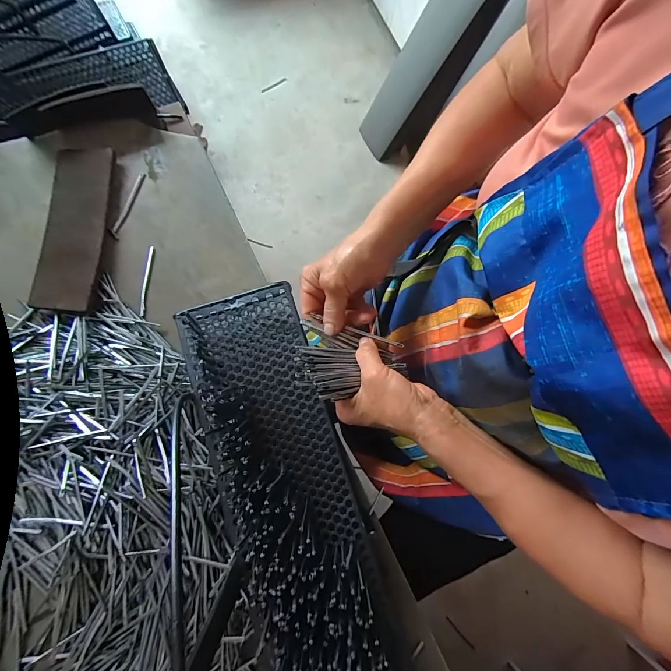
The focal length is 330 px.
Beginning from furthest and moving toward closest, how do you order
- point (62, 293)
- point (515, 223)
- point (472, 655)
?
point (472, 655) → point (62, 293) → point (515, 223)

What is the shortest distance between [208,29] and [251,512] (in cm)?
156.7

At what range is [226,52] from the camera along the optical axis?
1.160m

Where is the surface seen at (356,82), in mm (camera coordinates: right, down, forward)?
(76, -901, 1166)

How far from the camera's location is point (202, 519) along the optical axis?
1.312ft

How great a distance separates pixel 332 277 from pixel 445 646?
43.33 inches

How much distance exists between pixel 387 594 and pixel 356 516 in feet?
0.512

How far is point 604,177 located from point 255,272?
41.3 centimetres

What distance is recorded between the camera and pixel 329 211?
1089 millimetres

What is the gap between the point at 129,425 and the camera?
0.423 meters

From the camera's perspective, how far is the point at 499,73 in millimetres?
312

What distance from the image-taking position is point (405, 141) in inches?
43.11

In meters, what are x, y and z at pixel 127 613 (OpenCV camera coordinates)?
(-0.251, 0.335, 0.395)

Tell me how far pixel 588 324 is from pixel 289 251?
0.972 metres

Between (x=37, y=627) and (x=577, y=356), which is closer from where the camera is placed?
(x=577, y=356)

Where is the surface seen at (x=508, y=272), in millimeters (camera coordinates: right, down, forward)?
(120, -44, 228)

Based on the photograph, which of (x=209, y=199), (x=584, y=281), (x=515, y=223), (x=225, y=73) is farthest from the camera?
(x=225, y=73)

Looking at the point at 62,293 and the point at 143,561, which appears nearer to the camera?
the point at 143,561

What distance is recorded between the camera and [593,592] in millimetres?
243

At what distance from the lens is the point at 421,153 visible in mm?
325

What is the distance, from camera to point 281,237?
1054mm

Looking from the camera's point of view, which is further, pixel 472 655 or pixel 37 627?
pixel 472 655

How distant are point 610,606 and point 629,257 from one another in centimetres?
25.9
